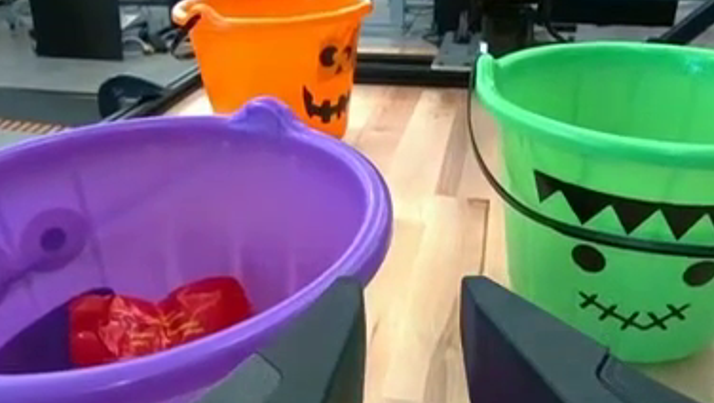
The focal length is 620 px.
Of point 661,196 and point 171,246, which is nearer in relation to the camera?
point 661,196

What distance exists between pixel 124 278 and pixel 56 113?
335.3cm

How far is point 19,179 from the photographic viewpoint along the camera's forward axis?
241 mm

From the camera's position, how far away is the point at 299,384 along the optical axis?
0.220ft

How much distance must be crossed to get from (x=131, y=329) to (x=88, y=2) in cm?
434.4

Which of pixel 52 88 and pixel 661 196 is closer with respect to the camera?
pixel 661 196

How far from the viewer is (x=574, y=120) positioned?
0.373 m

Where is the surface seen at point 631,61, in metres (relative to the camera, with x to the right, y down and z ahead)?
(0.162, -0.082, 0.360)

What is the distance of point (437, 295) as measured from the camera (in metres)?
0.371

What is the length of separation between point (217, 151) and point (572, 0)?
0.854 meters

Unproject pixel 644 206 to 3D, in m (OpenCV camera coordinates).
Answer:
(0.123, 0.002, 0.262)

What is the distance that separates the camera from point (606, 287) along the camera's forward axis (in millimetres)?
300

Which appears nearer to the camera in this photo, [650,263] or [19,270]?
[19,270]

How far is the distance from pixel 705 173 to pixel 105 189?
24.8 cm

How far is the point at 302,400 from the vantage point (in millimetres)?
64

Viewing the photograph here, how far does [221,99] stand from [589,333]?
34.5 centimetres

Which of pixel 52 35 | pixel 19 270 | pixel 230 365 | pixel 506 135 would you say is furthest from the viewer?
pixel 52 35

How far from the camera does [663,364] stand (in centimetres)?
31.5

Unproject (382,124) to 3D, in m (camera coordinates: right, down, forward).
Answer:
(0.026, -0.079, 0.628)

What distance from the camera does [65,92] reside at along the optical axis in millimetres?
3556

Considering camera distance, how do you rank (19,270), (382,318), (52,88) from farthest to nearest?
1. (52,88)
2. (382,318)
3. (19,270)

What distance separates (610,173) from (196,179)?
0.579 ft

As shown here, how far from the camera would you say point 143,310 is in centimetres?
27.8
